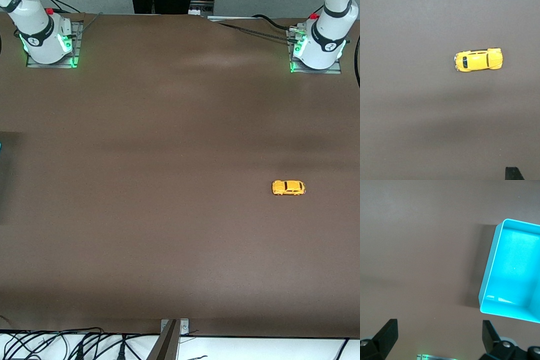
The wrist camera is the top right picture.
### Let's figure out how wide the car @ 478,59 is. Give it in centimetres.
I'd say 4.4 centimetres.

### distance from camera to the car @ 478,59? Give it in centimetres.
Roughly 54.7 centimetres.

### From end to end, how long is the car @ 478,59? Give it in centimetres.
I make the car @ 478,59 about 10.8 centimetres.

